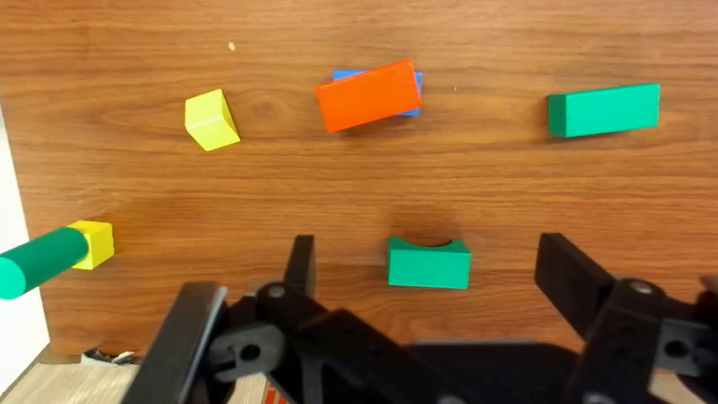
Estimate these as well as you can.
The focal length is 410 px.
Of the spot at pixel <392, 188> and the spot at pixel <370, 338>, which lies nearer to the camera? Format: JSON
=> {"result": "spot at pixel <370, 338>"}
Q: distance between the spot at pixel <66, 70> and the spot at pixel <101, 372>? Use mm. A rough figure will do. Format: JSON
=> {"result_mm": 258}
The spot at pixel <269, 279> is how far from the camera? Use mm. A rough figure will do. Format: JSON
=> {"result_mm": 354}
